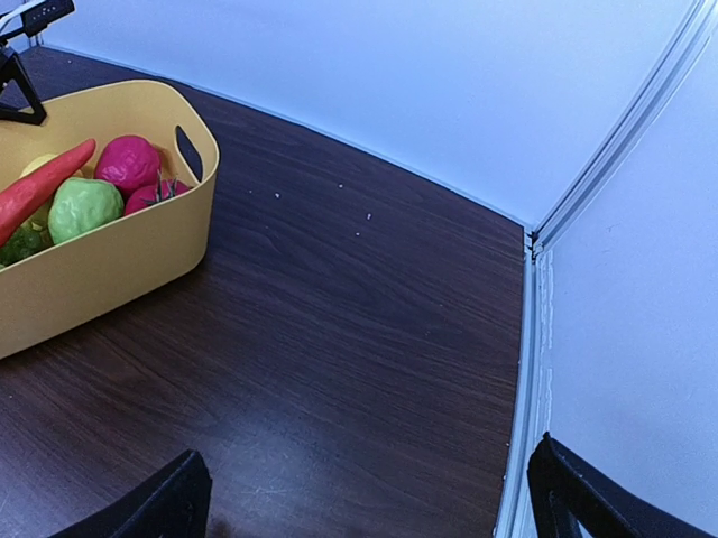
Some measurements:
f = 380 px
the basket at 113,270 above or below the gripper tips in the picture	above
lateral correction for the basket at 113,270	left
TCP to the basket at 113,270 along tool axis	16.0 cm
